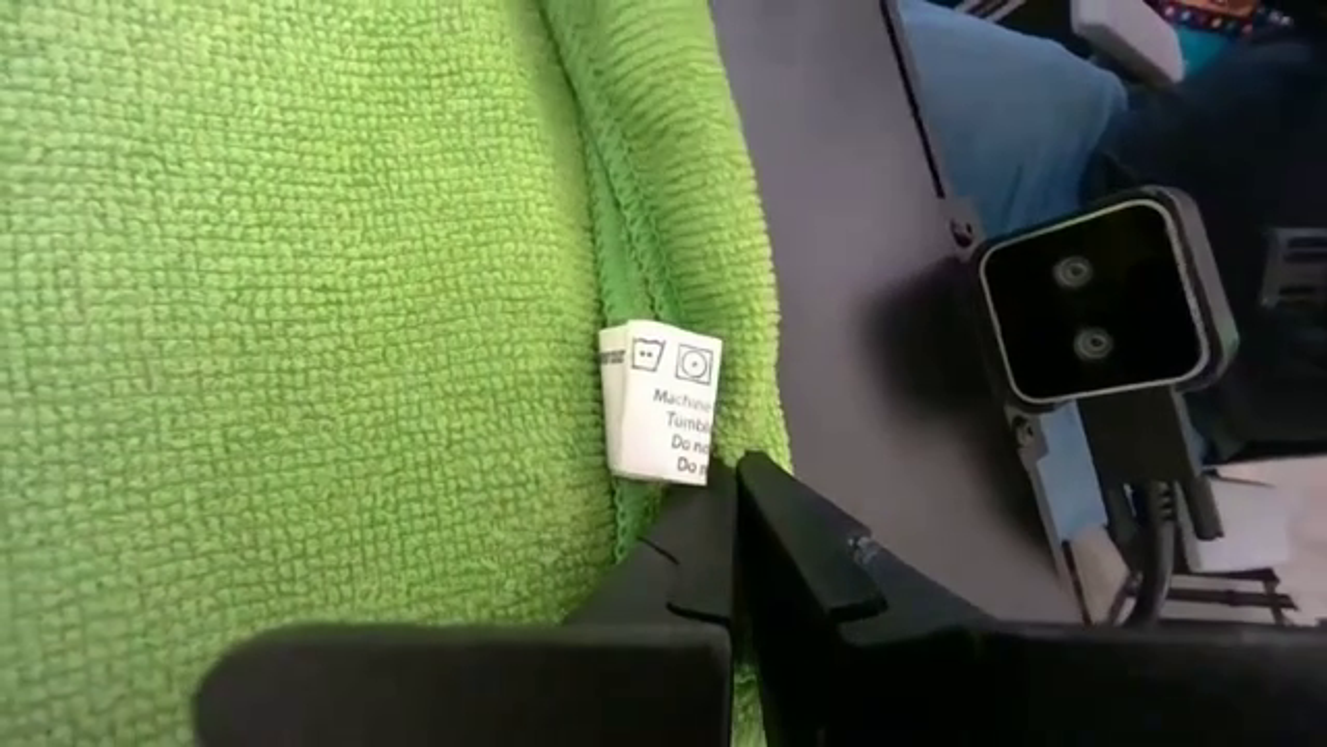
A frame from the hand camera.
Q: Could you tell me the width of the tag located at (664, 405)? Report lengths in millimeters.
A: 16
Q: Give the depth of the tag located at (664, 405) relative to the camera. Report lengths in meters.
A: 0.095
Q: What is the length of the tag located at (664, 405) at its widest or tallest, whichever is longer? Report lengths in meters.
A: 0.023
